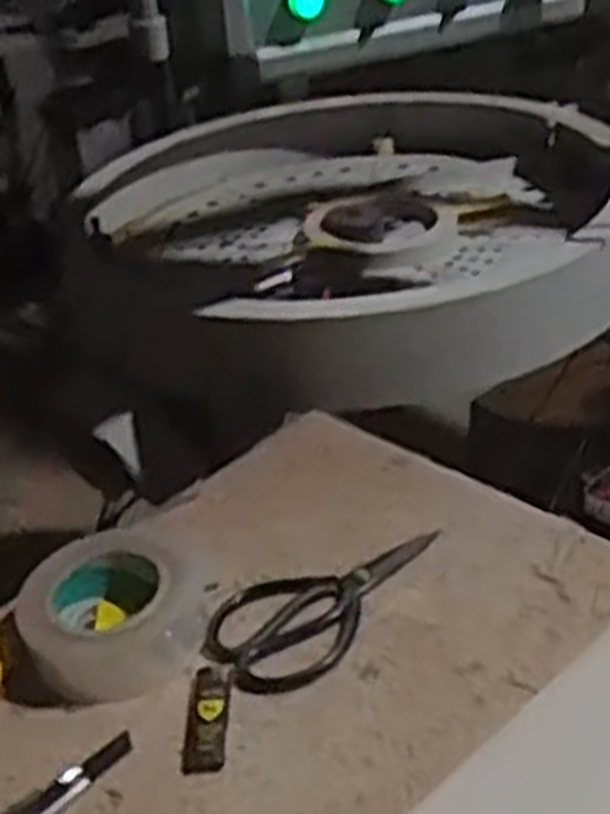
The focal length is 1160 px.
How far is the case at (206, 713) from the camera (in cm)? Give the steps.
Edge pixels: (211, 664), (202, 774)
True size parallel to the image plane ≈ 7.1 cm
Size in pixels = √((211 - 202)² + (774 - 664)²) = 110 px
Distance = focal length · true size / size in pixels = 1160 · 7.1 / 110 = 74.9 cm
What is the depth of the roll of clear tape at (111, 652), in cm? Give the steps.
Edge pixels: (13, 616), (208, 616)
True size parallel to the image plane ≈ 13.7 cm
Size in pixels = 208 - 13 = 195 px
Distance = focal length · true size / size in pixels = 1160 · 13.7 / 195 = 81.5 cm
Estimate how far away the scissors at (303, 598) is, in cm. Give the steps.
Edge pixels: (204, 655), (439, 531)
True size parallel to the image plane ≈ 19.3 cm
Size in pixels = √((439 - 204)² + (655 - 531)²) = 266 px
Distance = focal length · true size / size in pixels = 1160 · 19.3 / 266 = 84.2 cm
